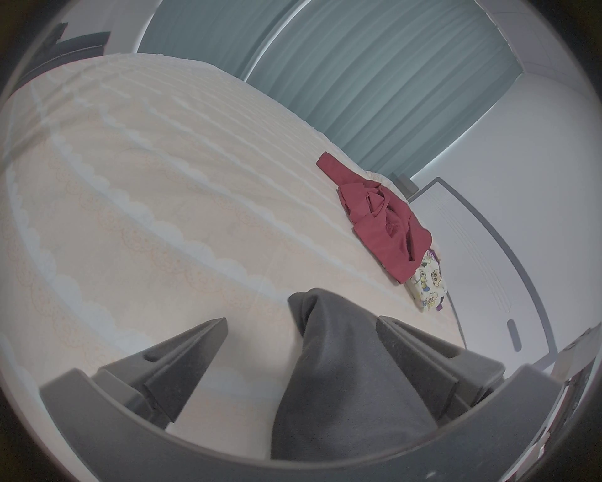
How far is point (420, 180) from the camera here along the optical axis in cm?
127.5

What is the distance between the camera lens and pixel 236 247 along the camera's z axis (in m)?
0.14

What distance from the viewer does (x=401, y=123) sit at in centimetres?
109.6

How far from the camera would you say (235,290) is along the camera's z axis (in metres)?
0.12

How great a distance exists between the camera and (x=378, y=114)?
1081 millimetres

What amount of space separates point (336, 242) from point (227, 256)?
16.6 centimetres

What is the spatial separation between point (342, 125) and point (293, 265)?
1.50 metres

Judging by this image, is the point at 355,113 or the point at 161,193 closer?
the point at 161,193

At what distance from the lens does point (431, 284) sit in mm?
322

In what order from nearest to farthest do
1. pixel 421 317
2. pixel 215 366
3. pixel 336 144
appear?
pixel 215 366 → pixel 421 317 → pixel 336 144

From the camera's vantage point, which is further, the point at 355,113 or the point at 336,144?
the point at 336,144

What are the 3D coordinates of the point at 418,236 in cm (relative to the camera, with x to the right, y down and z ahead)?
(29.1, -1.1, 34.9)

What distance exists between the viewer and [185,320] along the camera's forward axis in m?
0.08

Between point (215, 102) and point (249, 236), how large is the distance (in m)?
0.40

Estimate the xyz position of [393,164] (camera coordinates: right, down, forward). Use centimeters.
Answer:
(93.5, -76.7, 140.7)

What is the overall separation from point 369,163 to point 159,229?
172.0 centimetres

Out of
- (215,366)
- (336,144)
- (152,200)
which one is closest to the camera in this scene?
(215,366)

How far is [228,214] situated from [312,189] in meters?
0.19

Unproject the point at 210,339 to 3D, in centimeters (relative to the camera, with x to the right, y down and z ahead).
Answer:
(-4.7, 5.2, 7.1)

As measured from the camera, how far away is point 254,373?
0.286ft

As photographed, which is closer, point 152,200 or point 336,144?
point 152,200

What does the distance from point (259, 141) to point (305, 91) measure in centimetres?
126.9

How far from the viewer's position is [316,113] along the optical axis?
45.42 inches
